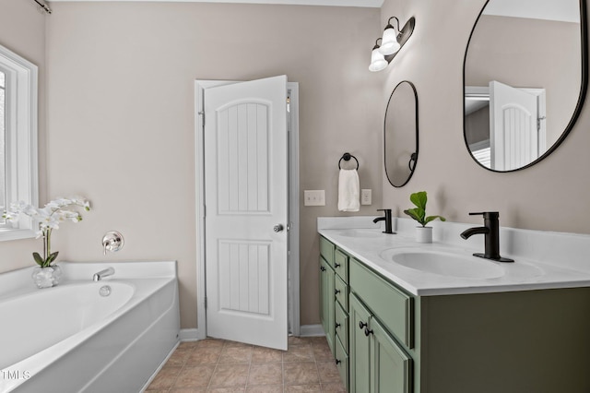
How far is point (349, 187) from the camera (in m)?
2.127
